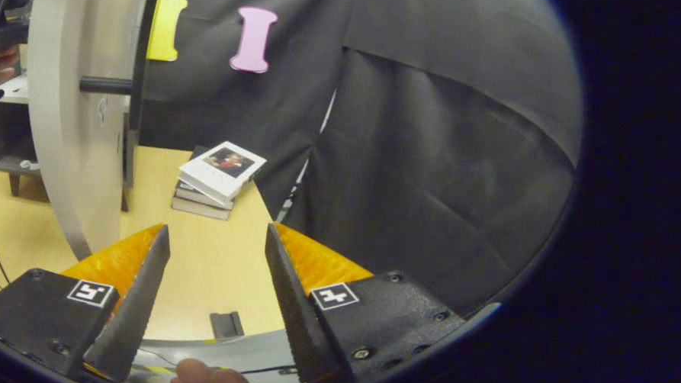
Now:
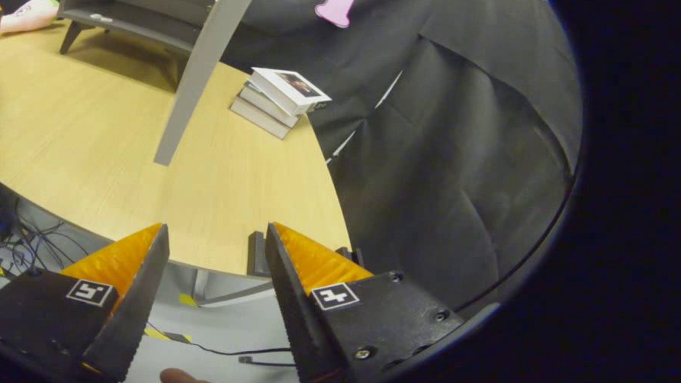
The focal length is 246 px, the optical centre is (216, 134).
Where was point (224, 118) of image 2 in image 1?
[170, 217]
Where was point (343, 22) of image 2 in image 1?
[262, 66]
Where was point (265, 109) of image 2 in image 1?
[201, 201]
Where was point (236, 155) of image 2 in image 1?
[186, 254]
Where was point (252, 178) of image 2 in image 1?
[204, 270]
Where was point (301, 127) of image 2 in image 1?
[244, 195]
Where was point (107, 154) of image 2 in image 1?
hidden
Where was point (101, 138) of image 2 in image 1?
hidden
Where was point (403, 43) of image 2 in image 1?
[330, 61]
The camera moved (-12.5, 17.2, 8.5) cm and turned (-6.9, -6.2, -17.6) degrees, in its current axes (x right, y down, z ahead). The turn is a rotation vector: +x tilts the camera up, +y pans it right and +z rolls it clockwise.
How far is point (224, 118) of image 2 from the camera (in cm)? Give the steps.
Match in image 1: (170, 217)
Lens distortion: too large to triangulate
Depth by eye ~ 52.1 cm
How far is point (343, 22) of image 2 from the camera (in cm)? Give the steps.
Match in image 1: (262, 66)
Lens distortion: too large to triangulate
Depth by eye ~ 80.9 cm
